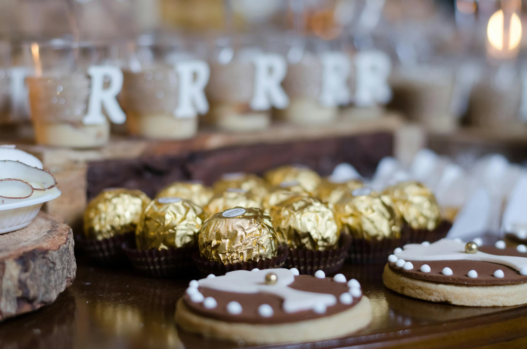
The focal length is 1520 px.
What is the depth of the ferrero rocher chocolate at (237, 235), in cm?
56.6
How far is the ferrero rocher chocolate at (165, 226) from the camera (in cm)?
58.2
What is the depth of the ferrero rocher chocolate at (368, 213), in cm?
60.1
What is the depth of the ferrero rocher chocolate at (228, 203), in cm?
60.4
